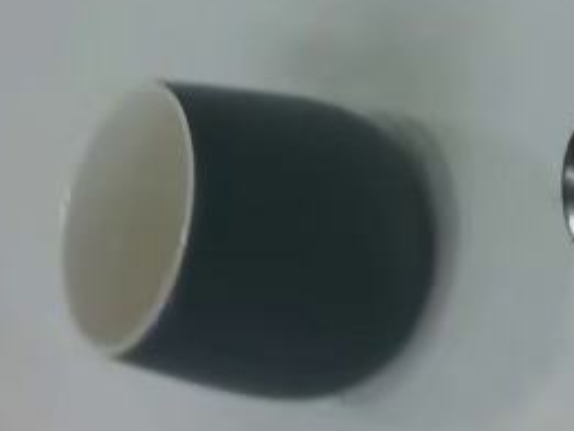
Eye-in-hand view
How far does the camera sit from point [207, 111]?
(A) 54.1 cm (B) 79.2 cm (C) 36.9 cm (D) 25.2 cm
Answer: (C)
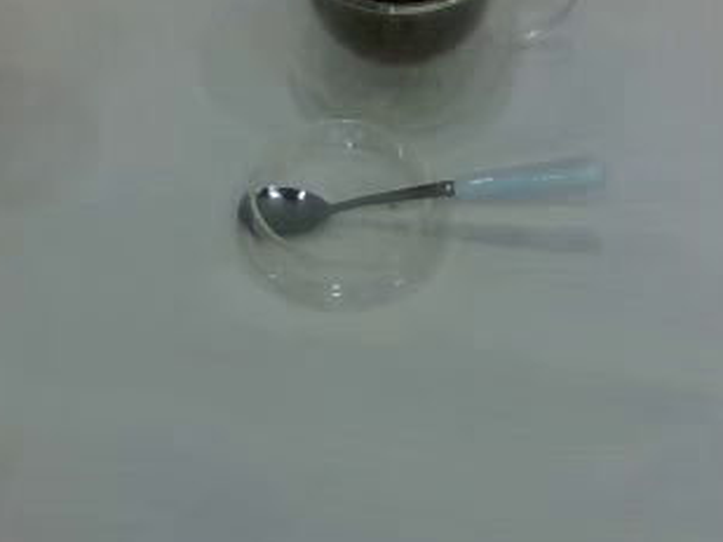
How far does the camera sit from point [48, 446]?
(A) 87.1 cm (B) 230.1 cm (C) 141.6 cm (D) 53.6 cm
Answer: (D)
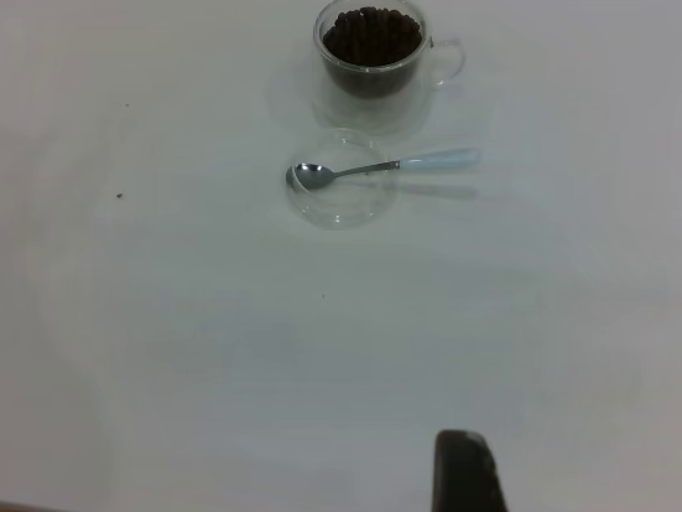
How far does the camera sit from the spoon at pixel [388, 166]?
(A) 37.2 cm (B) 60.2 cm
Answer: (B)
